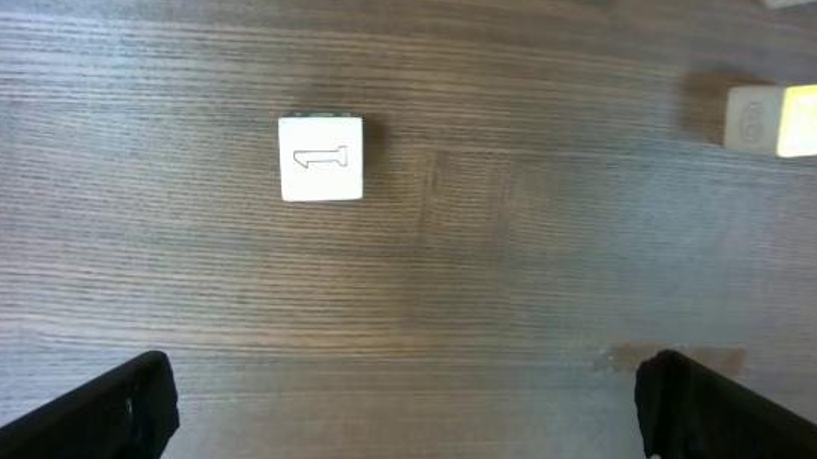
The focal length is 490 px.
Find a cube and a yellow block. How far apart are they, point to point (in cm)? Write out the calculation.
Cube: at (783, 121), depth ≈ 20.3 cm
Yellow block: at (813, 110), depth ≈ 20.4 cm
Offset in the image plane ≈ 1.4 cm
Depth offset = 20.4 − 20.3 = 0.1 cm
Distance = √(offset in the image plane² + depth offset²) = √(1.4² + 0.1²) = 1.4 cm
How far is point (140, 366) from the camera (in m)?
0.085
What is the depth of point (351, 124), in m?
0.175
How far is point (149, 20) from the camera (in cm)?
18.5
